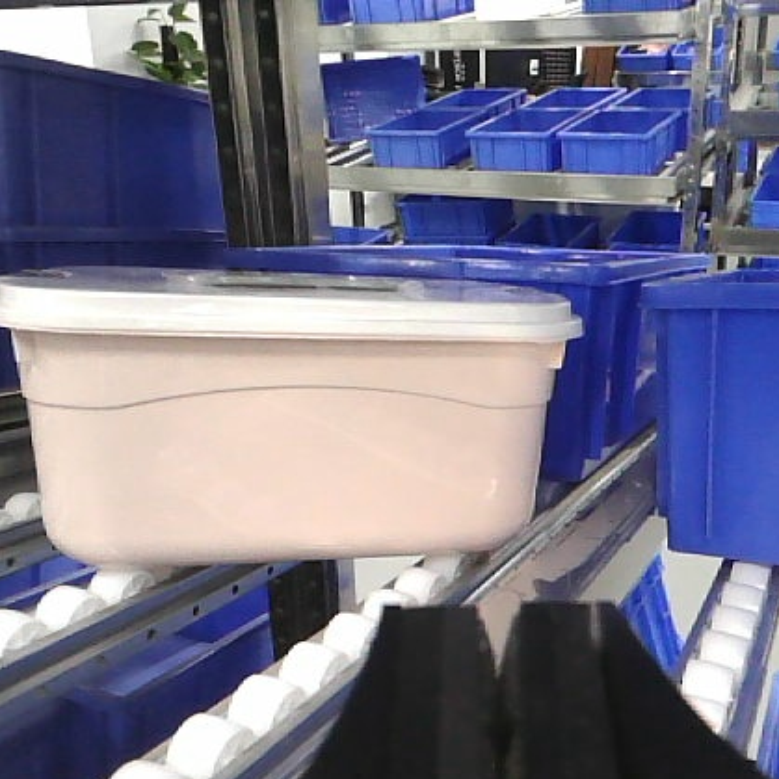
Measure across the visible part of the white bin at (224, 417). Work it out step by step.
Real size ≈ 27.2 cm
Endpoints: (28, 417), (543, 417)
Apparent size = 543 - 28 = 515 px
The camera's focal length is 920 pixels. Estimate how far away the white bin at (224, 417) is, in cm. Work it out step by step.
Distance from the camera = focal length × real size / apparent size = 920 × 27.2 / 515 = 48.6 cm
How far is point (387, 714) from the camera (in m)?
0.091
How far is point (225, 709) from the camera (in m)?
0.388
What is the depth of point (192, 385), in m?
0.469
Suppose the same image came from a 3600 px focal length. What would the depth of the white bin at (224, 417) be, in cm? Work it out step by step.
Distance from the camera = focal length × real size / apparent size = 3600 × 27.2 / 515 = 190.1 cm
